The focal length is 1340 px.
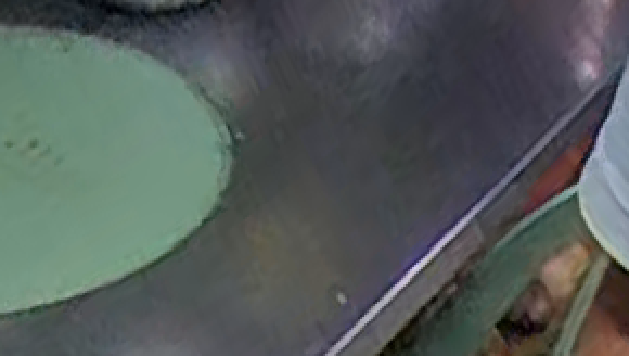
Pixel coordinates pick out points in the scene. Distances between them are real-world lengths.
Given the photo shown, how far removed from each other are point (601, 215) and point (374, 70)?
1074 millimetres

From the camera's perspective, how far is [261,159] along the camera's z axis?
135.7cm

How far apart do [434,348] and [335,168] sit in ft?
0.993

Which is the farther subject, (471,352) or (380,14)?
(380,14)

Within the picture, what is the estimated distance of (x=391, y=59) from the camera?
4.926ft

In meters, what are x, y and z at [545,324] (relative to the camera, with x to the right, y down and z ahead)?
(0.224, 0.142, 1.333)

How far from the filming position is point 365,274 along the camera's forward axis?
5.363ft

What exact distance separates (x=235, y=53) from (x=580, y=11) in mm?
1370

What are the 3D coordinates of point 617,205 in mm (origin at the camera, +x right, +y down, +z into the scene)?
(85, 8, 388)

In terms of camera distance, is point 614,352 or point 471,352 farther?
point 471,352

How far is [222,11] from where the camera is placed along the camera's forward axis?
4.097 feet

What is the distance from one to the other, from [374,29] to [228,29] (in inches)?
9.29

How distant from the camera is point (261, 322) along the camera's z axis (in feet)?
4.807

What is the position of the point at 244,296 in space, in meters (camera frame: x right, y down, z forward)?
(-0.075, 0.125, 1.421)

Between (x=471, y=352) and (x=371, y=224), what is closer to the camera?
(x=471, y=352)

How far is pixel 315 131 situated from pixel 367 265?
267 mm

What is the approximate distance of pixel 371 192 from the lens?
5.233ft

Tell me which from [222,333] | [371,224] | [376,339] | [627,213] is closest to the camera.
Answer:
[627,213]

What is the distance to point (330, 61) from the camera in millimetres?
1379

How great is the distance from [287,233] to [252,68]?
9.00 inches

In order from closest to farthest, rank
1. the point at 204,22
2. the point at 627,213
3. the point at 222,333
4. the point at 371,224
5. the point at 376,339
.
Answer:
the point at 627,213 < the point at 376,339 < the point at 204,22 < the point at 222,333 < the point at 371,224

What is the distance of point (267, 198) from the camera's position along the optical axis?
1378mm

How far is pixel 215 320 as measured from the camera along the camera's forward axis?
4.557 feet
